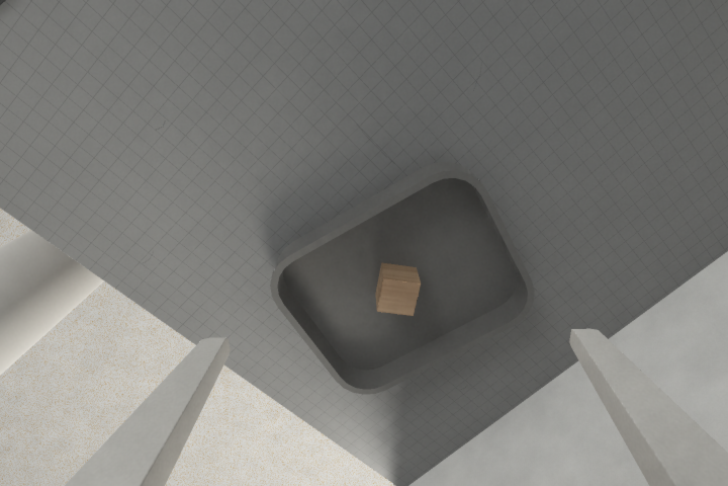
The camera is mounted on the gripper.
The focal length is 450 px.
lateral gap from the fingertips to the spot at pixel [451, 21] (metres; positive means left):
-0.039
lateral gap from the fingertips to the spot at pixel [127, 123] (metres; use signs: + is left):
0.186
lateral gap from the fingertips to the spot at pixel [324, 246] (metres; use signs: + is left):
0.055
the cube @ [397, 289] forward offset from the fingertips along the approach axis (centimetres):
20.1
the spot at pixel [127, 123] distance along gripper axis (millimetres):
223
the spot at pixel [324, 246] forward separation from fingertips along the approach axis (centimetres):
22.7
